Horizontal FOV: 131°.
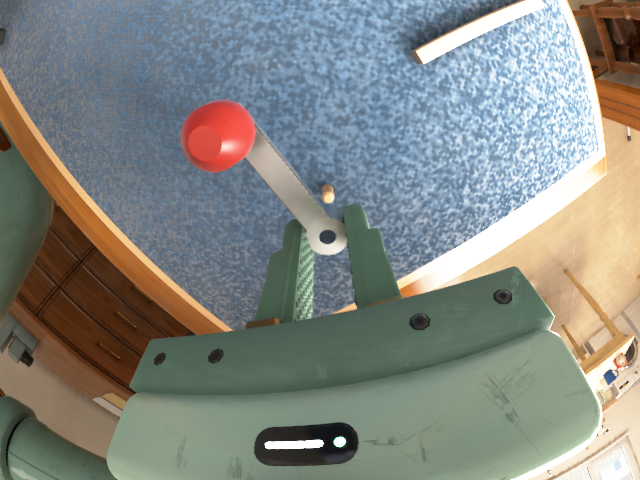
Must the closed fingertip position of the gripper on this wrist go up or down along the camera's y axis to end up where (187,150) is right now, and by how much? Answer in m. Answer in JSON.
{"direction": "up", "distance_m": 0.023}

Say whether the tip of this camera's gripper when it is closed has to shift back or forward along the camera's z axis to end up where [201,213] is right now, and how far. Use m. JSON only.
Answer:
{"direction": "forward", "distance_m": 0.054}

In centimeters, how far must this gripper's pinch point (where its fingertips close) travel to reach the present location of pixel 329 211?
1.3

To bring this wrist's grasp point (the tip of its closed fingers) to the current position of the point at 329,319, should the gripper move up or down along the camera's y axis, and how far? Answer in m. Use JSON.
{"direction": "down", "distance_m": 0.026}

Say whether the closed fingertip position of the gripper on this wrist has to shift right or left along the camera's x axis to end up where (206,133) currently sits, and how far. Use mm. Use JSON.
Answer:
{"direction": "left", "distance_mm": 40}

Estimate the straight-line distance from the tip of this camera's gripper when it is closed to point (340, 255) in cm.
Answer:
8.0

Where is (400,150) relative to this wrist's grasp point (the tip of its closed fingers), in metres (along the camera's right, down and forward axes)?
(0.051, -0.055, 0.029)

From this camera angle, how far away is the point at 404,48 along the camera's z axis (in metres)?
0.14

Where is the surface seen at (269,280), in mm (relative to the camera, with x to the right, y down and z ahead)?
(-20, 16, 108)

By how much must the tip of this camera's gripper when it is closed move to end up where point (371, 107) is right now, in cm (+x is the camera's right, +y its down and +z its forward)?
(2.9, -7.9, 1.4)

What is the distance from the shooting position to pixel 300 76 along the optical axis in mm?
155

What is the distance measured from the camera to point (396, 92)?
0.16 metres

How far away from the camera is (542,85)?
145mm

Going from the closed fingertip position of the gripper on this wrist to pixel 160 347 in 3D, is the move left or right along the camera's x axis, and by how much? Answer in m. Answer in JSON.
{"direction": "left", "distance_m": 0.053}

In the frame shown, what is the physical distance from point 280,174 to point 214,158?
4.4 centimetres

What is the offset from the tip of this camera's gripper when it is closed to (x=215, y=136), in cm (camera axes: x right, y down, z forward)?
(-3.7, -2.6, -7.3)

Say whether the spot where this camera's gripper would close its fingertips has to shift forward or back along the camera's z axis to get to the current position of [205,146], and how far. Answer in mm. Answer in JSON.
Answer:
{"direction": "back", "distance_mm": 71}

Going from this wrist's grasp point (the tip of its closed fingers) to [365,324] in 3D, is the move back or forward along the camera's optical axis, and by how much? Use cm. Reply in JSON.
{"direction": "back", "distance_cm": 9.2}

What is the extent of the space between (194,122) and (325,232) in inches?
3.66

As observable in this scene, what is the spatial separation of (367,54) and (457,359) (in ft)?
0.56
